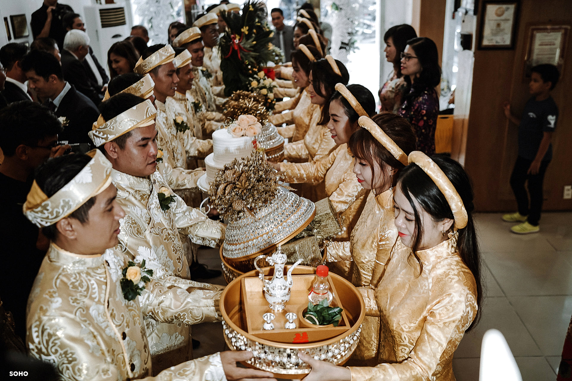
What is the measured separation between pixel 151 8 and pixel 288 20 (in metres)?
2.90

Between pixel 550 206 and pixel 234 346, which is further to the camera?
pixel 550 206

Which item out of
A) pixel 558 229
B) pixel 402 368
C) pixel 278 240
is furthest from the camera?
pixel 558 229

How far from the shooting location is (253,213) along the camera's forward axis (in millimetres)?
2105

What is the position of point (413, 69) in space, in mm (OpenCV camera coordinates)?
(1244, -1180, 4438)

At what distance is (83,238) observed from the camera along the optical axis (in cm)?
156

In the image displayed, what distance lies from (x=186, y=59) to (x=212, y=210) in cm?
182

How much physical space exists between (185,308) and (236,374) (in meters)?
0.49

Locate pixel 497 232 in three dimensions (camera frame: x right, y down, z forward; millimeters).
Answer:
(2349, 461, 5043)

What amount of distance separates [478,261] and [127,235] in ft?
5.10

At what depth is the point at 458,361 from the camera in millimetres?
3250

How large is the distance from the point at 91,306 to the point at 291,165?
8.06 ft

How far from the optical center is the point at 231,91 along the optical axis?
5.61 m

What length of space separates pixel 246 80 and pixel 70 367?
14.4 feet

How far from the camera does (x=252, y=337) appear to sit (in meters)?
1.66

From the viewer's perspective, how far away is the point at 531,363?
3.22 meters

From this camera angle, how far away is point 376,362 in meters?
2.28

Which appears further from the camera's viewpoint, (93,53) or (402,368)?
(93,53)

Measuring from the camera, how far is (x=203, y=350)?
347cm

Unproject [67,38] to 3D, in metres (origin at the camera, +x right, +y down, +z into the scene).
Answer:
(-2.81, -1.96, 5.85)

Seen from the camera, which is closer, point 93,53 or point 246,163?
point 246,163

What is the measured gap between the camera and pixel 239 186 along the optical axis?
6.92 feet

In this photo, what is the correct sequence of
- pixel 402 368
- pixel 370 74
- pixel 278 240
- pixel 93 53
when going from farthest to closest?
pixel 370 74 → pixel 93 53 → pixel 278 240 → pixel 402 368
